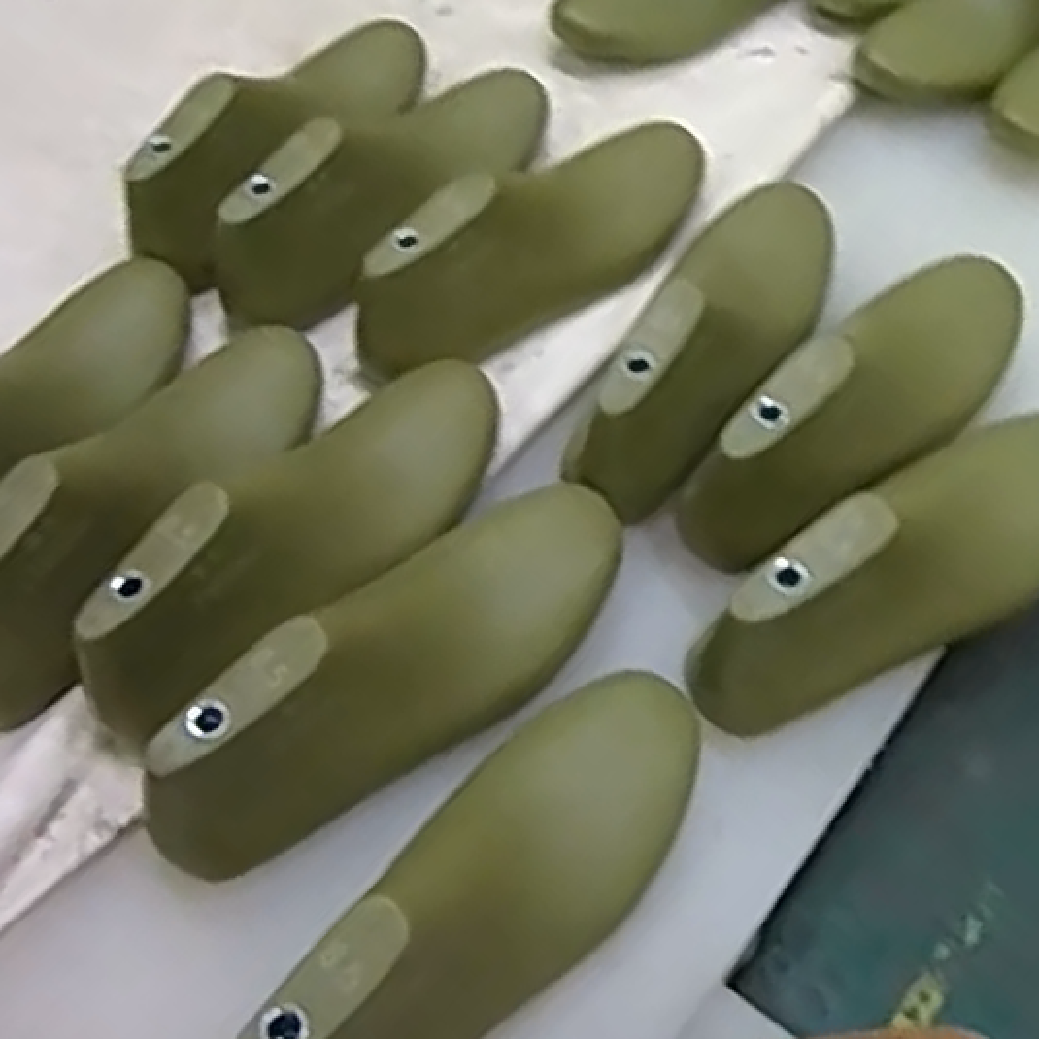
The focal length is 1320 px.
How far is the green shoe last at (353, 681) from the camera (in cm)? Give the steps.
Edges: (145, 822), (620, 534)
Real size ≈ 23.8 cm
Apparent size = sqrt((620 - 145)^2 + (822 - 534)^2) = 555 px
Distance from the camera = focal length * real size / apparent size = 1320 * 23.8 / 555 = 56.6 cm
